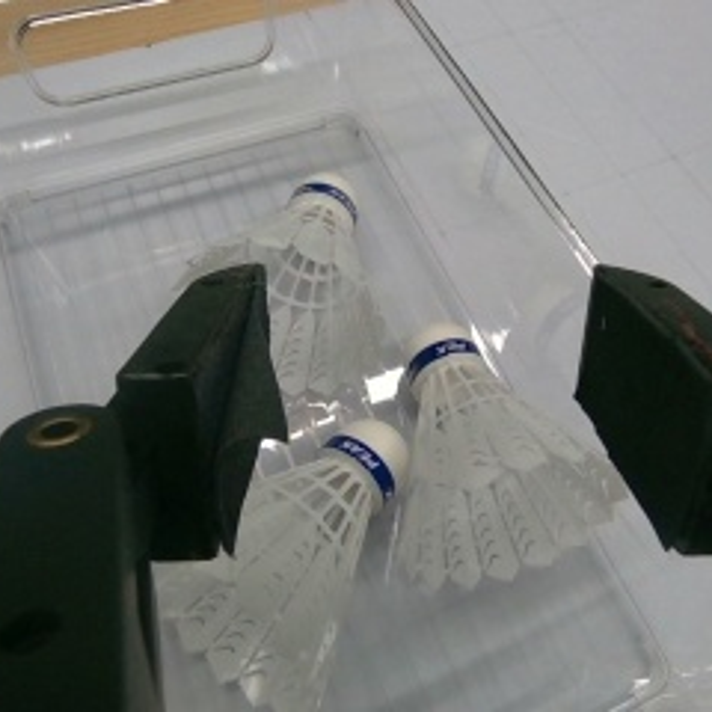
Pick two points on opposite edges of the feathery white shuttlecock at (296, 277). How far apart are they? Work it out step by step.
Actual size ≈ 6.3 cm
Endpoints: (258, 224), (365, 373)
Size in the image = √((365 − 258)² + (373 − 224)²) = 183 px
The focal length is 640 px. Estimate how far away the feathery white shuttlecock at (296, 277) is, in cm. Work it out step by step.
Distance from the camera = focal length × actual size ÷ size in the image = 640 × 6.3 ÷ 183 = 22.0 cm
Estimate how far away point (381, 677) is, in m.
0.183
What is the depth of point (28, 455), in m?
0.069
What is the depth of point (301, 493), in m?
0.169
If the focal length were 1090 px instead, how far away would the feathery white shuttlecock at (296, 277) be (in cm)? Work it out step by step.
Distance from the camera = focal length × actual size ÷ size in the image = 1090 × 6.3 ÷ 183 = 37.5 cm
